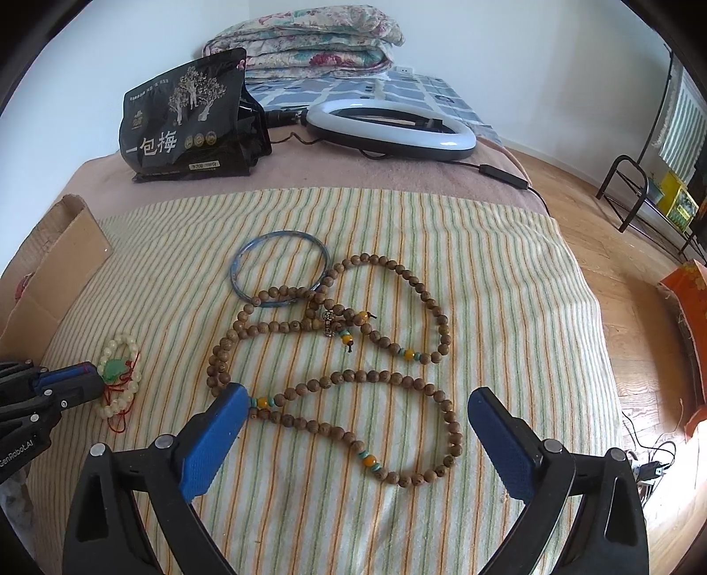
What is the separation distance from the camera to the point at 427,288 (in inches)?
6.98

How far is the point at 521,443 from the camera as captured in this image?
64 millimetres

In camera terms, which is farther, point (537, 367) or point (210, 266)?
point (210, 266)

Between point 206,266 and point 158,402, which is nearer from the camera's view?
point 158,402

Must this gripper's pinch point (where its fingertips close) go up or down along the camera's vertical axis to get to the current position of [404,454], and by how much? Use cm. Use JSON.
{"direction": "down", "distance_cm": 3.9}

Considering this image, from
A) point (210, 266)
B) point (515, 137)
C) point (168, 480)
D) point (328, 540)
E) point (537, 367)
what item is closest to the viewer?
point (168, 480)

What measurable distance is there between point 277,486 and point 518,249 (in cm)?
24.6

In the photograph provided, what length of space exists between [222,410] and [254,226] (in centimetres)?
16.6

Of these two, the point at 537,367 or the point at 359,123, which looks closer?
the point at 537,367

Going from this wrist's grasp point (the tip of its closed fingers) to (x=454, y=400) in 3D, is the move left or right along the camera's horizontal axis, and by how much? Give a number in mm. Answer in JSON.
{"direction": "right", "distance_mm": 54}

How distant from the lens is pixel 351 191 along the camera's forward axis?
236mm

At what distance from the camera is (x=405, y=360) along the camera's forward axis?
150mm

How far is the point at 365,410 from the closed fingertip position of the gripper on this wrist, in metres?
0.018

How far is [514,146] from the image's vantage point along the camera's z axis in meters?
1.201

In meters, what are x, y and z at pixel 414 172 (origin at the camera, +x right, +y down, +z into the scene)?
(0.065, -0.150, 0.271)

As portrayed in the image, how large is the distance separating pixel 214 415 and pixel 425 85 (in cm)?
117.3

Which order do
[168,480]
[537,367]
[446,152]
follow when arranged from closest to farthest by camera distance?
[168,480], [537,367], [446,152]

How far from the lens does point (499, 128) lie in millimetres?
1142

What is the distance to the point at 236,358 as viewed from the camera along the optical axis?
146 mm

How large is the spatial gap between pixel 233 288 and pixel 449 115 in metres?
0.610

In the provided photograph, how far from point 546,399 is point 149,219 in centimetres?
38.5

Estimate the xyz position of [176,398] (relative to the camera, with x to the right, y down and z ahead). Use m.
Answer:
(-0.106, 0.054, 0.129)

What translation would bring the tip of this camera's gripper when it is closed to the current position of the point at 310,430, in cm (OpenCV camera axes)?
(-2.3, 2.4, -0.6)

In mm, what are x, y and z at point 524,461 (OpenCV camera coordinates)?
(49, 45, 58)

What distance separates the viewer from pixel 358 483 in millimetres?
114

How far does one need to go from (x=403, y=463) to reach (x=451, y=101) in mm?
910

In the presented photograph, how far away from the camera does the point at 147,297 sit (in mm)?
166
